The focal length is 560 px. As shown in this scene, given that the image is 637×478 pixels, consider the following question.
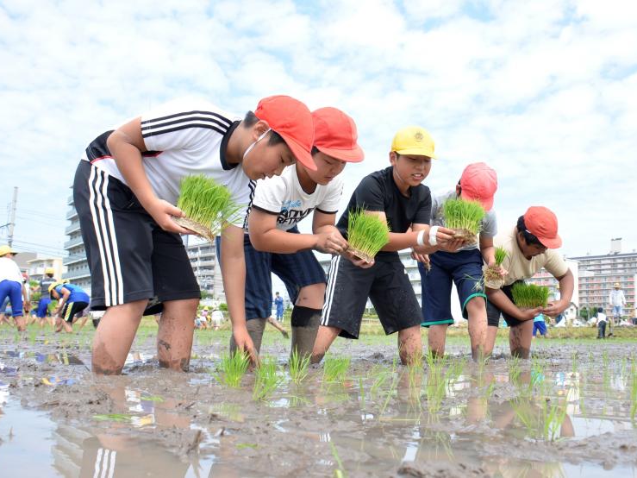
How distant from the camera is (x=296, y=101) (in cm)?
284

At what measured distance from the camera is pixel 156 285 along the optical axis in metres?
3.35

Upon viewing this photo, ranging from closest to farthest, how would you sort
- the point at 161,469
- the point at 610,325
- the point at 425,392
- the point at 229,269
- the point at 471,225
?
the point at 161,469 < the point at 425,392 < the point at 229,269 < the point at 471,225 < the point at 610,325

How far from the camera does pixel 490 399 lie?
2463 millimetres

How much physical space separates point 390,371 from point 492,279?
1.98 meters

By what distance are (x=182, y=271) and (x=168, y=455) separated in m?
2.12

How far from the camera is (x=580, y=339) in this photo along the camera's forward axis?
49.1 feet

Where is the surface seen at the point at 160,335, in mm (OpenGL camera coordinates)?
(-965, -588, -3432)

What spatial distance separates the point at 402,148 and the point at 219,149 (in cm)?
151

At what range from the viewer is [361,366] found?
4.13m

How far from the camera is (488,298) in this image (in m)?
5.46

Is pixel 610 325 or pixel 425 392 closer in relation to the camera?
pixel 425 392

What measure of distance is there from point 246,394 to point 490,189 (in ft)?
9.92

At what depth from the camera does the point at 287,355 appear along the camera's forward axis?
5.60 meters

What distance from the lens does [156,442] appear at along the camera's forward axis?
1466 mm

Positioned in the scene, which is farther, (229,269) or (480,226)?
(480,226)

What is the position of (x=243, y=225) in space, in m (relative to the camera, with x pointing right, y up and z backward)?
(-0.45, 0.08, -3.37)

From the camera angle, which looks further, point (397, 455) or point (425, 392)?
point (425, 392)

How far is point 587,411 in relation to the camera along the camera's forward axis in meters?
2.20

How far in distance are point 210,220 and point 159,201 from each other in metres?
0.31

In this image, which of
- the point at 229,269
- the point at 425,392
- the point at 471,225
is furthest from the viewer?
the point at 471,225

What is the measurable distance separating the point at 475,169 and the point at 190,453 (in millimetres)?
3858

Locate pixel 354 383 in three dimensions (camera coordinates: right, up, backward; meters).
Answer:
(0.19, -0.77, -2.97)
